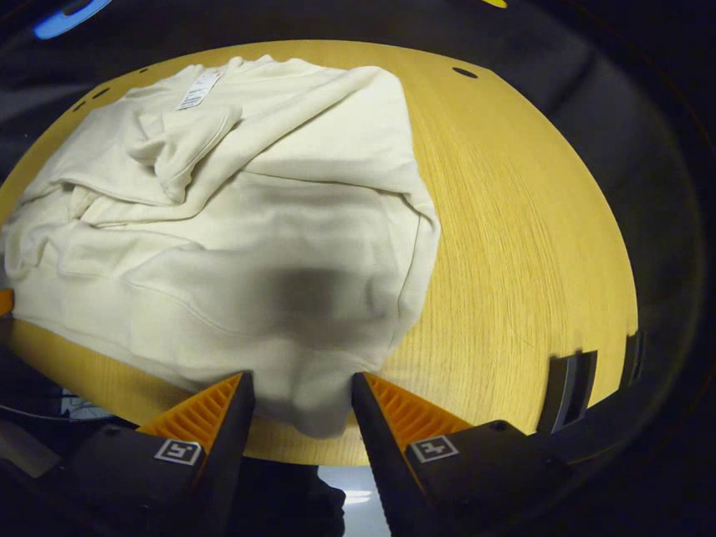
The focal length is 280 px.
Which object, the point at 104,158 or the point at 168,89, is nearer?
the point at 104,158

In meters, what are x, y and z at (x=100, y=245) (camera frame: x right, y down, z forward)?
(-0.193, -0.020, 0.133)

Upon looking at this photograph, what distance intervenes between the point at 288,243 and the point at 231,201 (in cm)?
6.5

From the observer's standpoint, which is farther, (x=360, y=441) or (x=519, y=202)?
(x=519, y=202)

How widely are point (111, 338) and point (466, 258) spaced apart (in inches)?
10.15

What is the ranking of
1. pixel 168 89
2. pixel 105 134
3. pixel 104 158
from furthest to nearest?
pixel 168 89
pixel 105 134
pixel 104 158

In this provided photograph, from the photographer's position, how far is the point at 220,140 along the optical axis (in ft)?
0.58

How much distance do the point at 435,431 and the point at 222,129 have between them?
25.7cm

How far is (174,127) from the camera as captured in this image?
0.475 ft

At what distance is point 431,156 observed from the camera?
0.23 m

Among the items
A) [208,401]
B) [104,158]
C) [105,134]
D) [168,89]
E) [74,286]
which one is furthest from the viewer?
[168,89]

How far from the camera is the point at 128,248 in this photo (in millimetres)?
141

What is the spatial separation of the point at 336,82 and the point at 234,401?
331 mm

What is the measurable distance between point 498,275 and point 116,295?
0.28 m

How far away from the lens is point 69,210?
135 millimetres

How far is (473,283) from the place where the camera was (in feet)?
0.58

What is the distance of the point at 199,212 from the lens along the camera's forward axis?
0.17 meters

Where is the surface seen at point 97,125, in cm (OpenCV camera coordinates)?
(-37.7, -26.1, 19.9)

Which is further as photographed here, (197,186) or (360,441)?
(197,186)

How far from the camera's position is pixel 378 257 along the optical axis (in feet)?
0.55

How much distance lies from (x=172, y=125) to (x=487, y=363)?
1.041 feet

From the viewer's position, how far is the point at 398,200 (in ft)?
0.62

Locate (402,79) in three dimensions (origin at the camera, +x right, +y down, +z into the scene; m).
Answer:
(0.094, -0.327, 0.317)
